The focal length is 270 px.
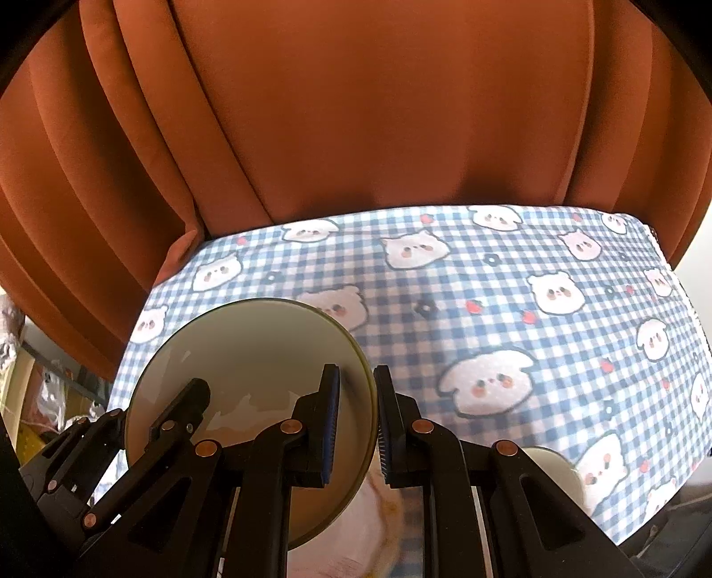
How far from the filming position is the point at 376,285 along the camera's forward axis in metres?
0.372

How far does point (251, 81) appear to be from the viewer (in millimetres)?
261

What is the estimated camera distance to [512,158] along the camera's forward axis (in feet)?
1.200

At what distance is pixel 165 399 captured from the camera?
0.377 ft

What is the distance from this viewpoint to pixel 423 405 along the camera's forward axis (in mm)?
265

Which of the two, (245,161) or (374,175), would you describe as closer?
(245,161)

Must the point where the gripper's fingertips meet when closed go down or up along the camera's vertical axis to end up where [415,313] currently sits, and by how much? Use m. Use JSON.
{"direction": "up", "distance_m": 0.026}

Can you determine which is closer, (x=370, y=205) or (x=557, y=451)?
(x=557, y=451)

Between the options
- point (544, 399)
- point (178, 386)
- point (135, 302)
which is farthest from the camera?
point (135, 302)

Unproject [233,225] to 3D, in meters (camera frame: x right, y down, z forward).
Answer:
(-0.230, -0.153, 0.472)

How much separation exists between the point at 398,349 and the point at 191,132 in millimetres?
424

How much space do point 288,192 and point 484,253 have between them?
33.9cm

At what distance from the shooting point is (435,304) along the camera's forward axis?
340 mm

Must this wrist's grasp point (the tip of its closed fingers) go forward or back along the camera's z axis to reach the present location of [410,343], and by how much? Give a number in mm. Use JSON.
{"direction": "forward", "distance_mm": 183}

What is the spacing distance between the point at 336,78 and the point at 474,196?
12.46 inches

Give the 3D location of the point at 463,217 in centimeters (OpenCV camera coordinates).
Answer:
(19.3, -15.6, 44.0)

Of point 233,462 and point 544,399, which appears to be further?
point 544,399

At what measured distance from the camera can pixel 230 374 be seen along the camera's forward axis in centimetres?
14.1

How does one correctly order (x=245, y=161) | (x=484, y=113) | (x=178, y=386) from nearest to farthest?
1. (x=178, y=386)
2. (x=484, y=113)
3. (x=245, y=161)

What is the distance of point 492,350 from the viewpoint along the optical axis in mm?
289

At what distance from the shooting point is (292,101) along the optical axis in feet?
0.979

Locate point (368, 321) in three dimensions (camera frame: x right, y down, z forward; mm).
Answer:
(18, 20, 337)

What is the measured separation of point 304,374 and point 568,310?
1.219ft

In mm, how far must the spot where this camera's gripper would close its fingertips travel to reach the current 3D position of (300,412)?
47

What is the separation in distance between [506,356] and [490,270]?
139 mm

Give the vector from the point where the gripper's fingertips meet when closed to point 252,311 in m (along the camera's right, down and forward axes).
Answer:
(-0.052, -0.033, 0.002)

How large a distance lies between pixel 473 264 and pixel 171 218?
24.03 inches
